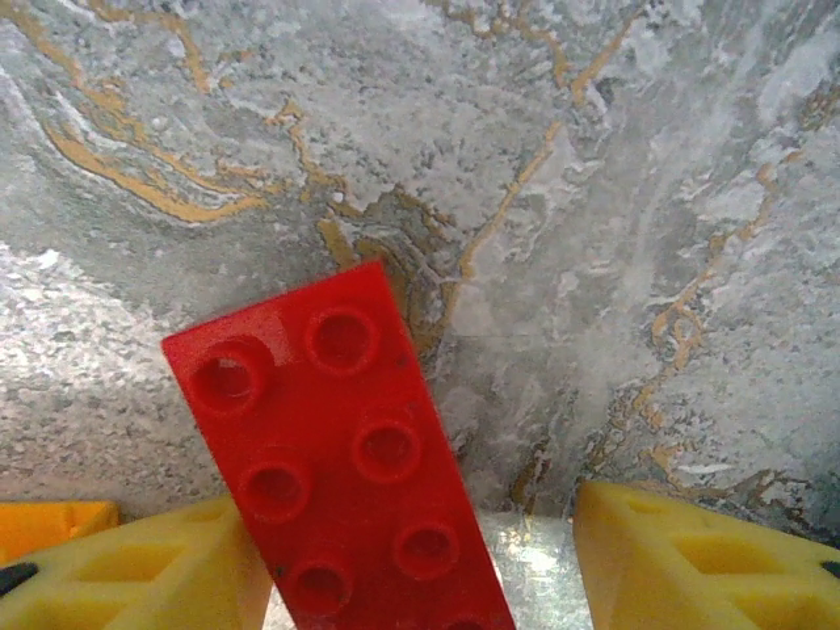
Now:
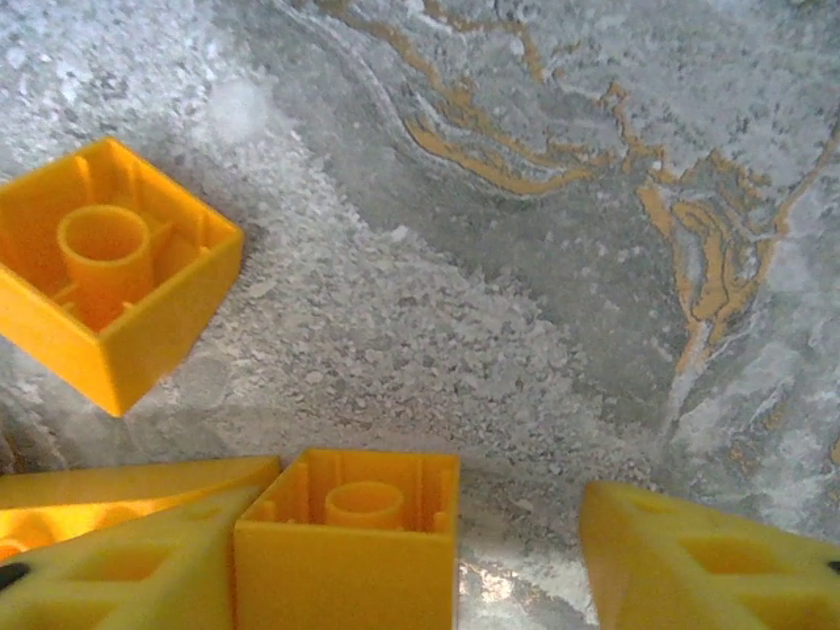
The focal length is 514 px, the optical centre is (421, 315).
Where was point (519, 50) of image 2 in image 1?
[178, 51]
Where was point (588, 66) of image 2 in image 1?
[260, 78]
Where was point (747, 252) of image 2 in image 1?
[432, 295]
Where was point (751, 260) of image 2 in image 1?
[436, 303]
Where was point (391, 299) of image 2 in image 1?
[45, 334]
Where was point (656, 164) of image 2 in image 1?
[338, 196]
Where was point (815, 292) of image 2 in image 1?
[498, 337]
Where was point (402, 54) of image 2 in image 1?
[33, 40]
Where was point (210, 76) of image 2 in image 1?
out of view
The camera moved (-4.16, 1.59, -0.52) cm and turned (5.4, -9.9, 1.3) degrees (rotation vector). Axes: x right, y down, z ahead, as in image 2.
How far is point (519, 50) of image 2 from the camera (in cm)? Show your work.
Match in image 1: (178, 51)
Lens distortion: small
With the camera's turn undone = (178, 51) rotated by (-5.4, 9.9, -1.3) degrees = (282, 128)
Shift in x = 282 − 519 = -237 px
Pixels from centre = 282 − 421 = -139 px
Depth = (focal length × move right − pixels from centre × move ahead) ÷ shift = (514 × (-4.16) − (-139) × (-0.52)) ÷ (-237) = (-2138.24 − 72.28) ÷ (-237) = -2210.52 ÷ (-237) = 9.3 cm
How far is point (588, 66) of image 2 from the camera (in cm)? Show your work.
Match in image 1: (260, 78)
Lens distortion: small
With the camera's turn undone = (260, 78) rotated by (-5.4, 9.9, -1.3) degrees = (353, 145)
Shift in x = 353 − 588 = -235 px
Pixels from centre = 353 − 421 = -68 px
Depth = (focal length × move right − pixels from centre × move ahead) ÷ shift = (514 × (-4.16) − (-68) × (-0.52)) ÷ (-235) = (-2138.24 − 35.36) ÷ (-235) = -2173.6 ÷ (-235) = 9.2 cm
